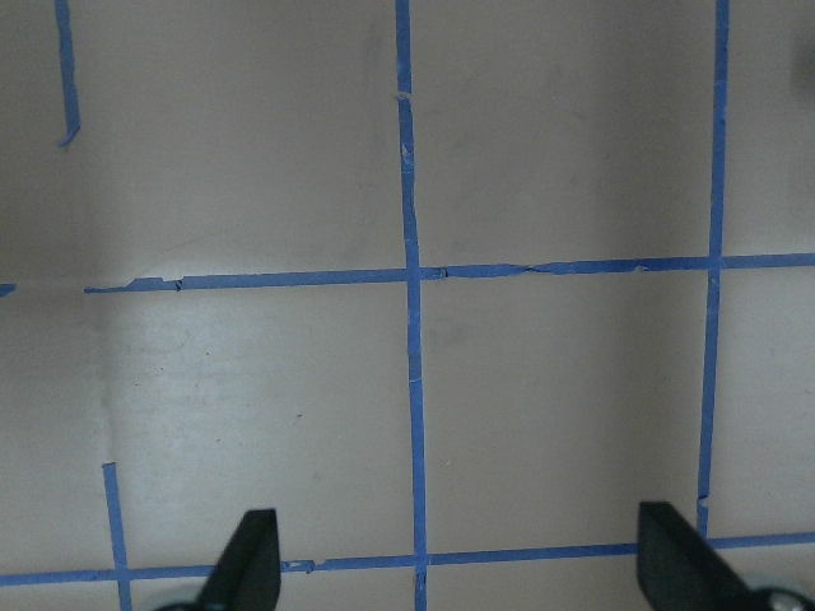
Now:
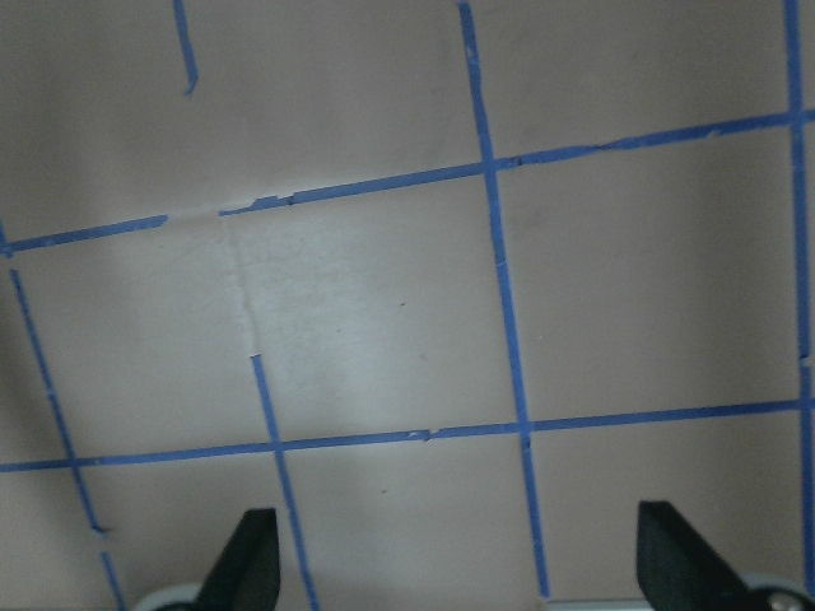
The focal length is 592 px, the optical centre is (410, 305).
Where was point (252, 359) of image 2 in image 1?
[104, 468]
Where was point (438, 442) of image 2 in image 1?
[323, 574]
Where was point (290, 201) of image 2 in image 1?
[178, 286]
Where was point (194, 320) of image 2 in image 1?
[32, 414]
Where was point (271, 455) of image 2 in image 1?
[114, 584]
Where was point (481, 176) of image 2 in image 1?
[404, 283]
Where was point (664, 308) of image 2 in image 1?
[578, 440]
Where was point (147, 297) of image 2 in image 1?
out of view
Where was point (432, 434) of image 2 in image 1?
[317, 566]
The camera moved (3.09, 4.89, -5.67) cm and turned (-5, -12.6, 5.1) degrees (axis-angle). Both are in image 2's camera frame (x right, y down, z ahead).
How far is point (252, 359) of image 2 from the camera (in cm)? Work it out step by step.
Same point in image 1: (104, 468)
Lens distortion: small
Corrected for the turn = (104, 468) rotated by (5, 12.6, -5.1) degrees = (270, 421)
Disparity in y = 421 - 359 = 62 px
Pixels from centre = 421 - 305 = 116 px
Depth = (focal length × move down - pixels from centre × move ahead) / disparity = (592 × 4.89 - 116 × (-5.67)) / 62 = (2894.88 - (-657.72)) / 62 = 3552.6 / 62 = 57.3 cm
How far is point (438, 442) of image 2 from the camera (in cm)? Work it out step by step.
Same point in image 1: (323, 574)
Lens distortion: small
Corrected for the turn = (323, 574) rotated by (5, 12.6, -5.1) degrees = (476, 514)
Disparity in y = 514 - 442 = 72 px
Pixels from centre = 514 - 305 = 209 px
Depth = (focal length × move down - pixels from centre × move ahead) / disparity = (592 × 4.89 - 209 × (-5.67)) / 72 = (2894.88 - (-1185.03)) / 72 = 4079.91 / 72 = 56.7 cm
